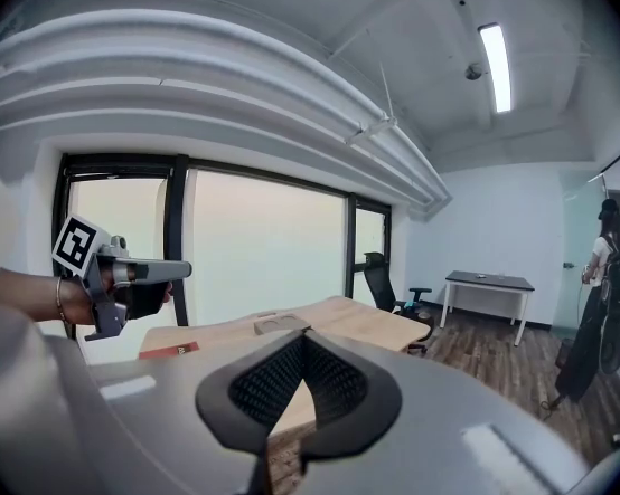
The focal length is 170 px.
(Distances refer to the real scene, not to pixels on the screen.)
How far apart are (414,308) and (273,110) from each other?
5.851ft

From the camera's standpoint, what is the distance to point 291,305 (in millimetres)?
1593

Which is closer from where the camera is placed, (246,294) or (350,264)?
(246,294)

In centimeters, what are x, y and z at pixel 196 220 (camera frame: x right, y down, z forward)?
(-82.2, -19.9, 107.7)

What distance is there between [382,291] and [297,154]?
1.52 meters

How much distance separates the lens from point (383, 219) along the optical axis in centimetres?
246.7

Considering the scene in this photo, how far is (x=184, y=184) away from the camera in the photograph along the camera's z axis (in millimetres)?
924

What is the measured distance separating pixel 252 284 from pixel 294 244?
21.17 inches

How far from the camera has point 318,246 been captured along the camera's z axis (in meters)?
1.76

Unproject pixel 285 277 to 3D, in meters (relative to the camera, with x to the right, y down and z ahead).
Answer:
(-0.224, 0.282, 1.546)

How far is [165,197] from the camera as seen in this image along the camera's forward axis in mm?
890

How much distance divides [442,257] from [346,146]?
2664 millimetres

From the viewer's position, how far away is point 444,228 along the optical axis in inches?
102.22

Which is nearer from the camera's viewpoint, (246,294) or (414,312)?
(246,294)

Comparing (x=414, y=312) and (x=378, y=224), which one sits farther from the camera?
(x=378, y=224)

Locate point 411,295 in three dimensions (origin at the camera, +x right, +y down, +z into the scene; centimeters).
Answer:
(176.3, 82.8, 264.0)

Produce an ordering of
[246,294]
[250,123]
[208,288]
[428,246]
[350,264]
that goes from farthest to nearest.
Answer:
1. [428,246]
2. [350,264]
3. [246,294]
4. [208,288]
5. [250,123]

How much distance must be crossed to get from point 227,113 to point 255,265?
1.13m

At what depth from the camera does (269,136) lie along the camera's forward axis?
101.5 cm

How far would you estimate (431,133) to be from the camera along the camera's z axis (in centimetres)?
244.8

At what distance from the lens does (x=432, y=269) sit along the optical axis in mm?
2764

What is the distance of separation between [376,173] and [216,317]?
2120 mm

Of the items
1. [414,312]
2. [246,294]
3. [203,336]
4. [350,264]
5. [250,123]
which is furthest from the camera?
[350,264]
